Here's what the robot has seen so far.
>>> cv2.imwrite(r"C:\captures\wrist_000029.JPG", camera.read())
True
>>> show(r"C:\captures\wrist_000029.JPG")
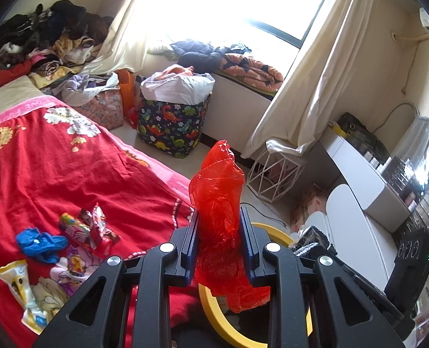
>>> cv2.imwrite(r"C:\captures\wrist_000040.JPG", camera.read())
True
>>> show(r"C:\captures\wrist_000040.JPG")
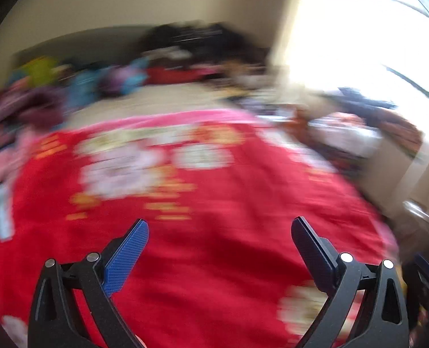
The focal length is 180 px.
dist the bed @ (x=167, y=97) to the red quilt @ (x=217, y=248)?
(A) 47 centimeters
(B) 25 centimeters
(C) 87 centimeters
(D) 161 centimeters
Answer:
C
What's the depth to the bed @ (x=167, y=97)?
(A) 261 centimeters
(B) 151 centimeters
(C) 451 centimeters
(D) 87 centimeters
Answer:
D
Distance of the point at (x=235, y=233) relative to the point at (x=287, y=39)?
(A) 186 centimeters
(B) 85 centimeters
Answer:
A
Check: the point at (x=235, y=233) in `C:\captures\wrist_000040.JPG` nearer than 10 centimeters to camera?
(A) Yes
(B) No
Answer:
B
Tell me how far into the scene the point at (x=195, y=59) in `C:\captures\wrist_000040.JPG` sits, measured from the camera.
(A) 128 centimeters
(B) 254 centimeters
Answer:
A
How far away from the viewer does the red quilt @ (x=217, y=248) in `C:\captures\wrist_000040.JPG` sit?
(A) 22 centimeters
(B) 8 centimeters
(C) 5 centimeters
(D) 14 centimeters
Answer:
A
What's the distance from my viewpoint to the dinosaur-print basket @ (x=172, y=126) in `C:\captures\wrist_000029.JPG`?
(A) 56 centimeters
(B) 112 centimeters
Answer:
B
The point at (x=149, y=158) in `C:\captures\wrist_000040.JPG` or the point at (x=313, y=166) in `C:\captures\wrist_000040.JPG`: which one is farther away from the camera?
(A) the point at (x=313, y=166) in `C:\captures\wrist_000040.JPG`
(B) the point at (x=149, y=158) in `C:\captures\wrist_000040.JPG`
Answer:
A
